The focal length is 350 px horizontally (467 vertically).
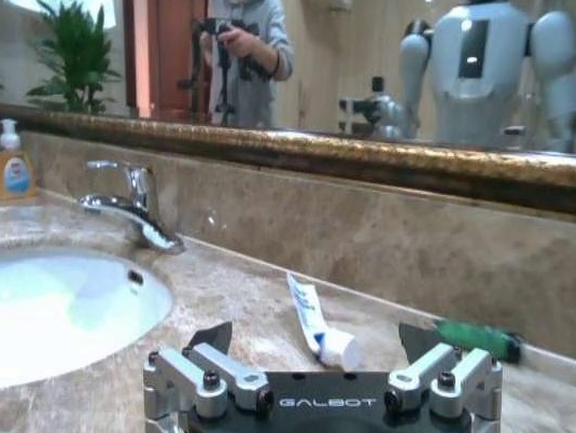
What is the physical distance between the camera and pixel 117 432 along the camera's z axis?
12.02 inches

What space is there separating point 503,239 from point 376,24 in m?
2.10

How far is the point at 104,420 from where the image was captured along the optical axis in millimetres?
316

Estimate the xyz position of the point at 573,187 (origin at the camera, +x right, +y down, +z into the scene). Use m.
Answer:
(0.314, -0.024, 0.372)

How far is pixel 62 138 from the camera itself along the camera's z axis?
0.97 meters

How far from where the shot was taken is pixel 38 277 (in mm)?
580

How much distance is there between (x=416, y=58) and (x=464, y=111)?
0.20 m

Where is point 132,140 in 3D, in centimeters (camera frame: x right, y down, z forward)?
(-35.2, -12.9, 80.4)

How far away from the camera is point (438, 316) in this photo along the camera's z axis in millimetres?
479

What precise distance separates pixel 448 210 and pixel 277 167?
10.89 inches

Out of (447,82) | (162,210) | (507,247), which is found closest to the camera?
(507,247)

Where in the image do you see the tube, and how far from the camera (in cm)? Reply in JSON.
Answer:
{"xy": [313, 323], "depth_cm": 42.0}

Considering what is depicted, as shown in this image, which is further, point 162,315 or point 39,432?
point 162,315

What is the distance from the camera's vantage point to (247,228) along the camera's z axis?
648mm

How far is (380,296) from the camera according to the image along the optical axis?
0.52m

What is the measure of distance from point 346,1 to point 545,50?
1343mm

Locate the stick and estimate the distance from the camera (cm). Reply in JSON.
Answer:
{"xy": [475, 337], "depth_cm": 41.2}

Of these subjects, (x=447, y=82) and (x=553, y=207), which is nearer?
(x=553, y=207)

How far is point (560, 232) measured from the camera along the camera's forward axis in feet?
1.27
